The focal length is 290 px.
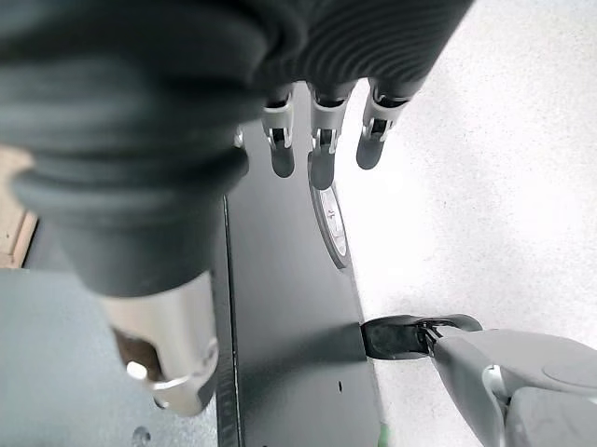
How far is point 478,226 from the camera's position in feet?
1.77

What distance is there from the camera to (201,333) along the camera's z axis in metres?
0.08

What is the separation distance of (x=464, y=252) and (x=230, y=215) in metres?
0.50

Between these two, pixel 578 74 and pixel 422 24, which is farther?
pixel 578 74

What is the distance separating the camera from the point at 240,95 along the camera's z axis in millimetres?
53

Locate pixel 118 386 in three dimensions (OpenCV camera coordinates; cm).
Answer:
(-8.6, 7.7, 15.2)

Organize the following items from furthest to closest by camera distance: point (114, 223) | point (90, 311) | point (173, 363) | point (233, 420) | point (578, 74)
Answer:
point (578, 74), point (90, 311), point (233, 420), point (173, 363), point (114, 223)

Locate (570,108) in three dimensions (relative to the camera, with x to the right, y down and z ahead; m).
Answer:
(0.505, -0.229, 0.514)

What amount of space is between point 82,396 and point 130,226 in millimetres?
162

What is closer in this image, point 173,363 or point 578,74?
point 173,363

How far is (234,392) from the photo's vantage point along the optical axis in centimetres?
14.3

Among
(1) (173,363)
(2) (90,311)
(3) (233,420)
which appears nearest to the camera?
(1) (173,363)

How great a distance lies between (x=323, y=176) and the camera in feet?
0.62

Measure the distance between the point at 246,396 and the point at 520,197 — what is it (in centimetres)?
59.4

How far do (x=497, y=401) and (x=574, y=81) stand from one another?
635 millimetres

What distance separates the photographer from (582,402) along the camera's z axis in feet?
0.54

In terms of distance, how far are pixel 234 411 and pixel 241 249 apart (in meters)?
0.09

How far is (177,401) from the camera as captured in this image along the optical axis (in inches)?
3.33

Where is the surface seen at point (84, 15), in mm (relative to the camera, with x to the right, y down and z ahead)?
(-24, -27, 35)

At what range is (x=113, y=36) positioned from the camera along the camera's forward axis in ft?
0.13

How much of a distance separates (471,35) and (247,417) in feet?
2.65

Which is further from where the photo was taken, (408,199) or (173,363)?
(408,199)

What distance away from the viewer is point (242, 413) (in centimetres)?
14.4
